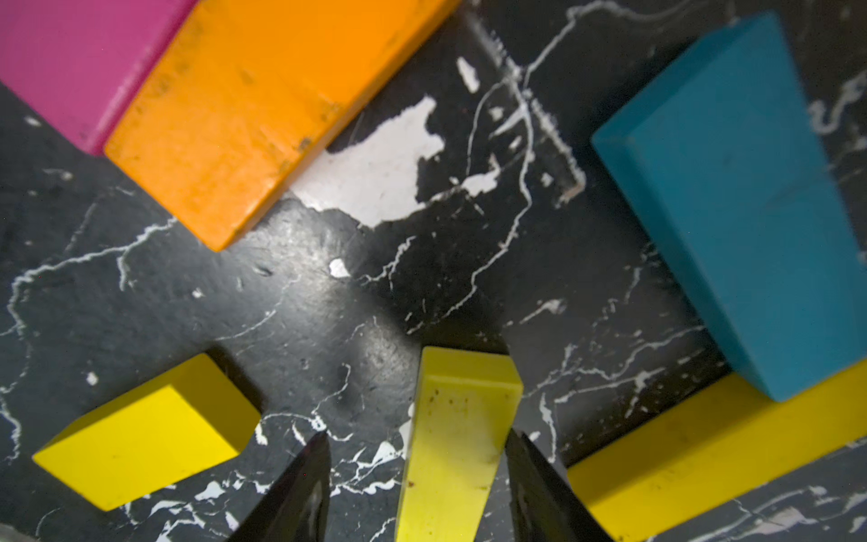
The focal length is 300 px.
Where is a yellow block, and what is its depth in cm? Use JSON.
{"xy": [471, 386], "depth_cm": 8.4}
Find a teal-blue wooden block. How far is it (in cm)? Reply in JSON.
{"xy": [711, 153], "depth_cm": 6.2}
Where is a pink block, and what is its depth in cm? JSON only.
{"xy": [79, 49], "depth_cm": 5.5}
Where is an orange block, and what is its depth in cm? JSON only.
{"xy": [266, 74], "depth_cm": 5.7}
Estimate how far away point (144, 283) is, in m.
0.088
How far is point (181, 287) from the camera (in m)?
0.089
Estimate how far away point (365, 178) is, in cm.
7.7
